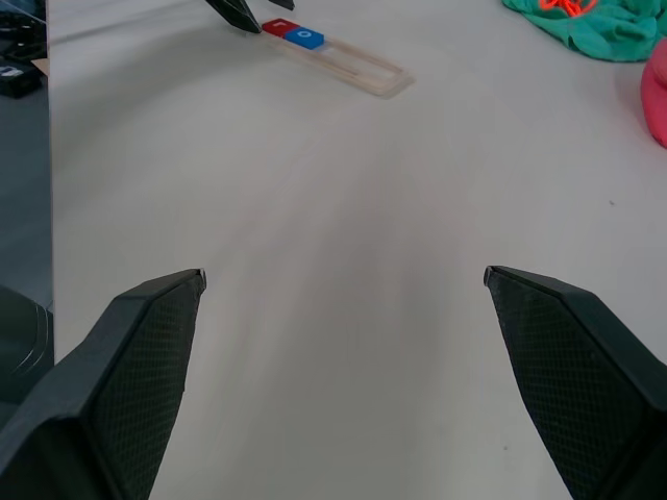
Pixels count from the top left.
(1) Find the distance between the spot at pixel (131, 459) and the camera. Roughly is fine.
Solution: Roughly 0.06 m
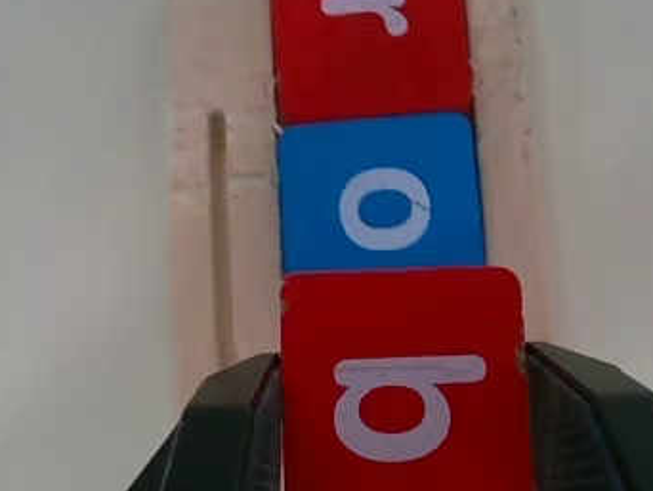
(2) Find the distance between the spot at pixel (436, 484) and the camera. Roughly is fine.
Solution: Roughly 0.09 m
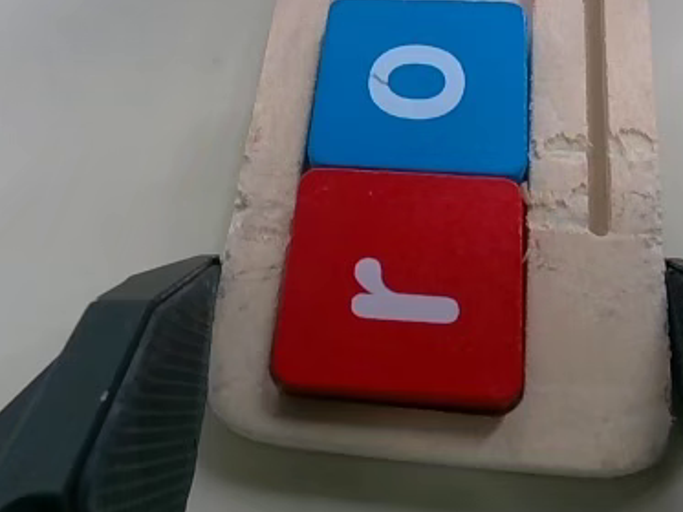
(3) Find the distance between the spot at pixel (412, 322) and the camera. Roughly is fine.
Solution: Roughly 0.09 m
